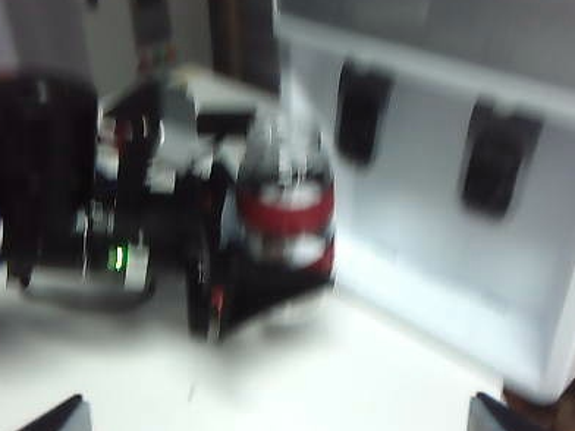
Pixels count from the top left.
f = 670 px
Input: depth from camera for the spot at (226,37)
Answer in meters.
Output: I'd estimate 2.448 m.
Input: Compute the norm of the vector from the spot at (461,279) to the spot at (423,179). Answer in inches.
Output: Best guess: 3.8 in.
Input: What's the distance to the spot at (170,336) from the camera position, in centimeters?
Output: The depth is 53.8 cm.
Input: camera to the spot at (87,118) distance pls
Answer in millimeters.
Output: Maybe 382 mm.
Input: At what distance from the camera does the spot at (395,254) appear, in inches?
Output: About 22.8 in.
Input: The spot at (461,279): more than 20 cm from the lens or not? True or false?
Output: True
